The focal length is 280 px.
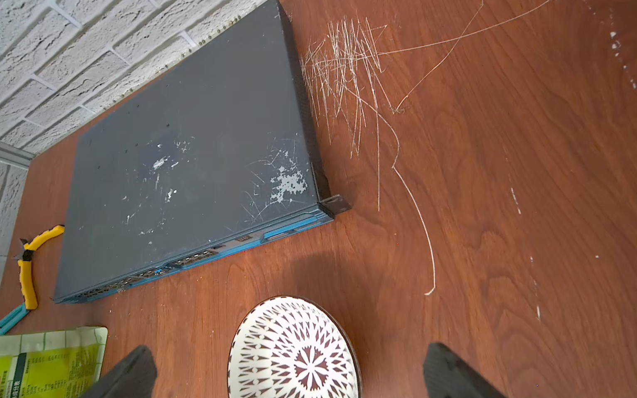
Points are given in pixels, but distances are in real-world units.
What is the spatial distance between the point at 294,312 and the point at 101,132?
19.03 inches

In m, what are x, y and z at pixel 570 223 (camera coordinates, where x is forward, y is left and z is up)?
(0.231, -0.188, -0.017)

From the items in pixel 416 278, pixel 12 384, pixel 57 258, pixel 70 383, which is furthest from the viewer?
pixel 57 258

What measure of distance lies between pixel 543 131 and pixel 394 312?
0.623 feet

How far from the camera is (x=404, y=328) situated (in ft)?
0.81

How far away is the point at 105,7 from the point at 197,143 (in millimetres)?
288

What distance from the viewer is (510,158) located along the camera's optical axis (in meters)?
0.26

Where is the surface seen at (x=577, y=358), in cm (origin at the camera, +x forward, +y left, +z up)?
(20.7, -17.4, -10.1)

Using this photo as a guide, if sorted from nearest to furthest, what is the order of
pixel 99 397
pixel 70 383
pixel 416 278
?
1. pixel 99 397
2. pixel 416 278
3. pixel 70 383

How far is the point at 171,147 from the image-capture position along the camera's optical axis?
1.253 ft

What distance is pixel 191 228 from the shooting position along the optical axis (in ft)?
1.06

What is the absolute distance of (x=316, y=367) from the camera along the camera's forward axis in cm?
24.7

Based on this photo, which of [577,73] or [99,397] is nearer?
[99,397]

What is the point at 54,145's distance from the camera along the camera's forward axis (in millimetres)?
653

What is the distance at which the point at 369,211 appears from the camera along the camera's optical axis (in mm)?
291

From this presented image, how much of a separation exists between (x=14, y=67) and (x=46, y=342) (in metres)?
0.49

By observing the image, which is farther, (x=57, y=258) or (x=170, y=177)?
(x=57, y=258)

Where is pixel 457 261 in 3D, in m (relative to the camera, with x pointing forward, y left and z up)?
(0.249, -0.116, -0.050)

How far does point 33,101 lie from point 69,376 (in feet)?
1.79

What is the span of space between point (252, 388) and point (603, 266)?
0.922 ft

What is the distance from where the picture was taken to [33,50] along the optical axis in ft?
1.49

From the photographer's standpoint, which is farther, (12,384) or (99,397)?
(12,384)

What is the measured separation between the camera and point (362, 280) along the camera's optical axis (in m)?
0.27
